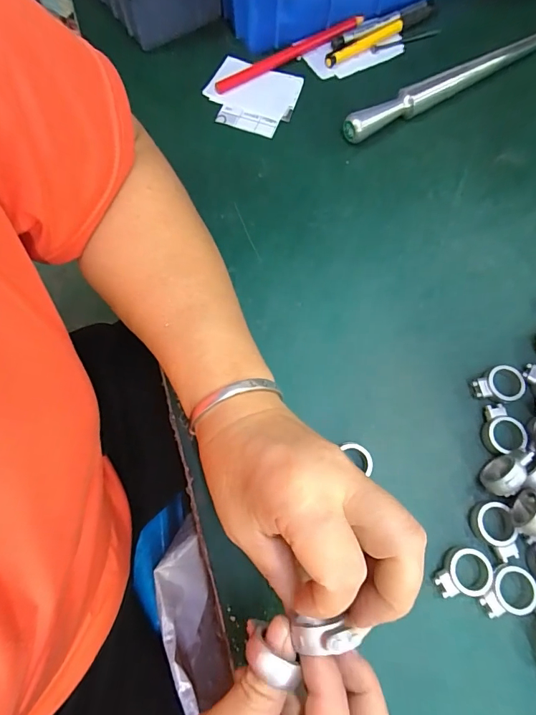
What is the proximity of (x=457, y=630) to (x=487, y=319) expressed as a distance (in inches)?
8.14

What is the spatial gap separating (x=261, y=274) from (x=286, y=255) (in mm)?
26

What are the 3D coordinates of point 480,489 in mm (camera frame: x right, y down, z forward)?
(139, 87, 261)

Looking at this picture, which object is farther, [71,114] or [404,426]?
[404,426]

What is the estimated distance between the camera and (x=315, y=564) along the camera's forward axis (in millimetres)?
152

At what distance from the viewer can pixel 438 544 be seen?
25.0cm

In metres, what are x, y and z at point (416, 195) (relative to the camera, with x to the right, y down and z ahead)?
(0.125, -0.136, 0.335)

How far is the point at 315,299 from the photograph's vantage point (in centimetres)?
30.1

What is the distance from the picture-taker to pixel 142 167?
240 millimetres

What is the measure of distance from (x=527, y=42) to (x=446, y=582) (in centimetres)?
47.6

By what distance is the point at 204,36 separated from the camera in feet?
1.268

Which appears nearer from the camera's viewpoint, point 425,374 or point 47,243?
point 47,243

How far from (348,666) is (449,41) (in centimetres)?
52.6

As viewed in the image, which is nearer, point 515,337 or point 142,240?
point 142,240

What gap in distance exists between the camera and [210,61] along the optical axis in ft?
1.232

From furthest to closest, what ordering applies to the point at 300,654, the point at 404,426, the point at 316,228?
1. the point at 316,228
2. the point at 404,426
3. the point at 300,654

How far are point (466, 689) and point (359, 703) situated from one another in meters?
0.098

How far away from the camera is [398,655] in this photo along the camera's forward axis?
0.233 metres

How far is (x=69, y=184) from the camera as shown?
0.198 metres

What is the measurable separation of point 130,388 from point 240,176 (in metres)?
0.224

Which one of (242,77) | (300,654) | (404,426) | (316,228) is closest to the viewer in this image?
(300,654)

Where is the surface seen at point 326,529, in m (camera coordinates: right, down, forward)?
(0.023, 0.066, 0.154)

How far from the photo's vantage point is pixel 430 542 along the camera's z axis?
251 mm
